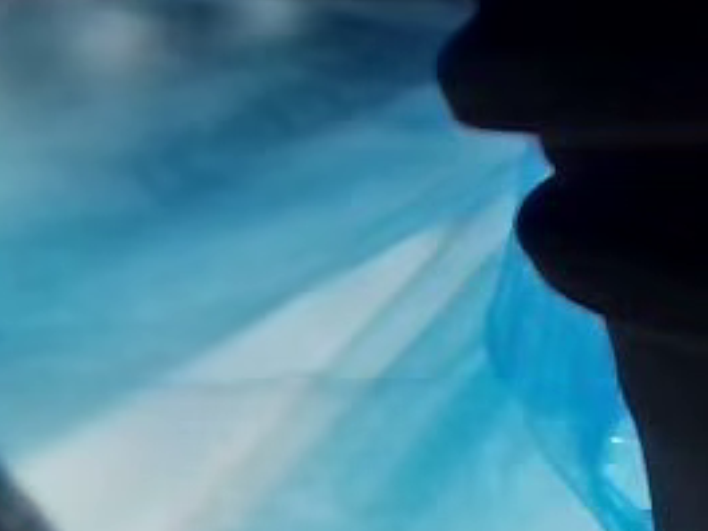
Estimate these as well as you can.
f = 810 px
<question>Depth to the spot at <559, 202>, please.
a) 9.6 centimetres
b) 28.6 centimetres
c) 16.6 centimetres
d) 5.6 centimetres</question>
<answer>a)</answer>
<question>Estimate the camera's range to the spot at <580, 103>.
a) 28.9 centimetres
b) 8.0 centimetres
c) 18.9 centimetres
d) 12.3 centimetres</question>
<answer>b)</answer>
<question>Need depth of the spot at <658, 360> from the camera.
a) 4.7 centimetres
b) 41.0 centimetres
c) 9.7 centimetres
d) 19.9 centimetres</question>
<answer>c)</answer>
